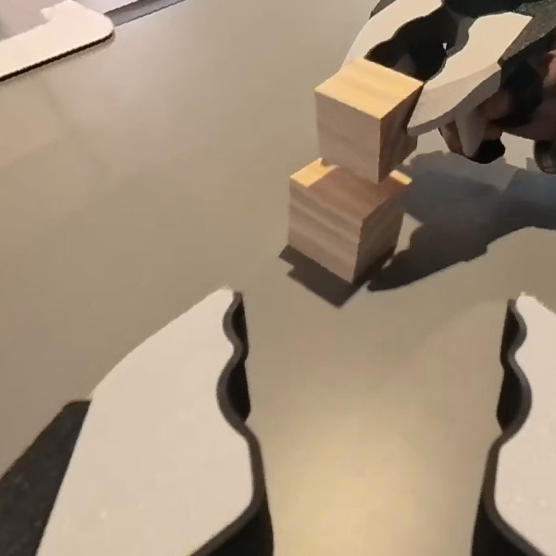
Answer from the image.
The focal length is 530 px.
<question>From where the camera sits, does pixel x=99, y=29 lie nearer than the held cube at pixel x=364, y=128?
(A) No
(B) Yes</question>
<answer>A</answer>
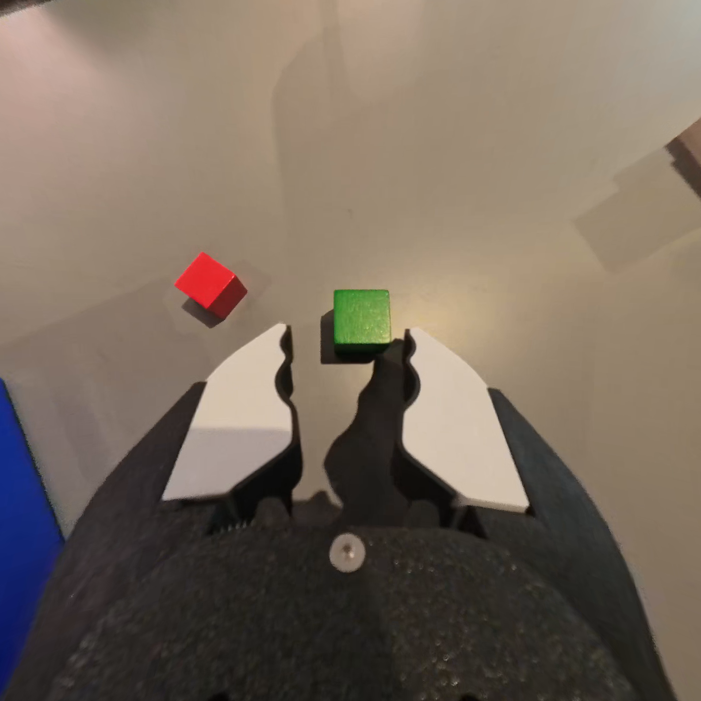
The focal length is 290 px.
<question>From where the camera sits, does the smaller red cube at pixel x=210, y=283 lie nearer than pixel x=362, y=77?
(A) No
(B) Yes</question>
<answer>B</answer>
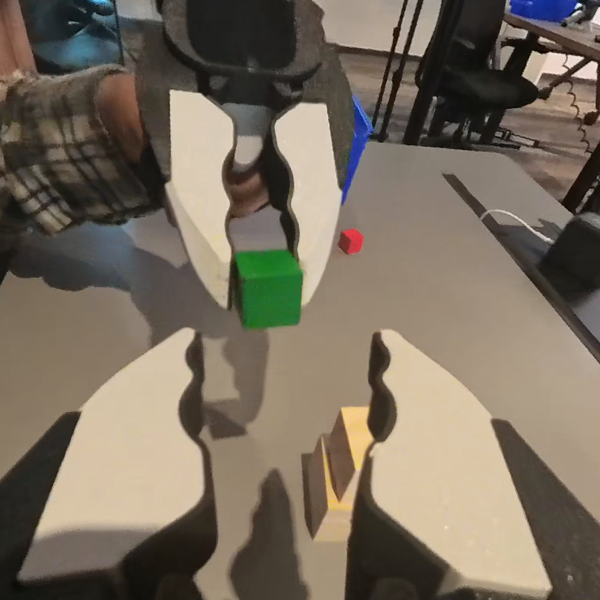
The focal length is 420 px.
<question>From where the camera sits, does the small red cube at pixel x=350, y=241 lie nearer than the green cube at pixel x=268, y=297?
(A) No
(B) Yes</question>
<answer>A</answer>
